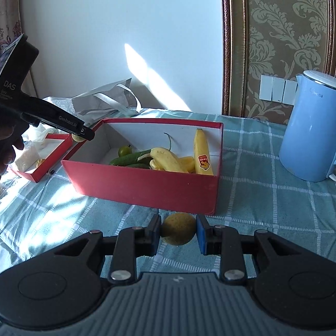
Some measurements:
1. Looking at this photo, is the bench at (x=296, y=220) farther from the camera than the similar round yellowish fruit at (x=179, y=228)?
yes
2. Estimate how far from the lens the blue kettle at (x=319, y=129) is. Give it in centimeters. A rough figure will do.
30 centimeters
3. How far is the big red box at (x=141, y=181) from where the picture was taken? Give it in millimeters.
316 millimeters
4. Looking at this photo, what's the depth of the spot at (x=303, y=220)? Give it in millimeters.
289 millimeters
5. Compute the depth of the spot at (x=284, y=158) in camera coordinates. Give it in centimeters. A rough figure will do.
40 centimeters
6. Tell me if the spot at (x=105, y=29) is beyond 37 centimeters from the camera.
yes
